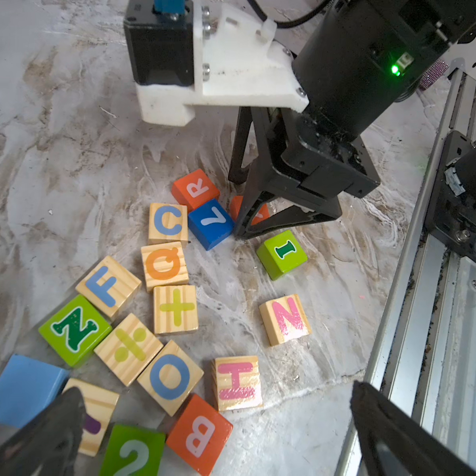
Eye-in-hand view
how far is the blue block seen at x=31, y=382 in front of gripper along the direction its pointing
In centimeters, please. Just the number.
4
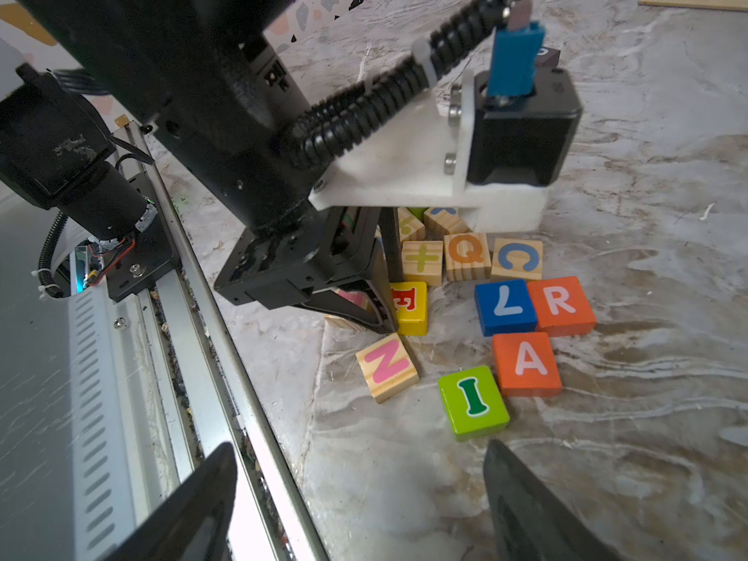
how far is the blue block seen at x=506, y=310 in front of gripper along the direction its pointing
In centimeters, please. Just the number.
10
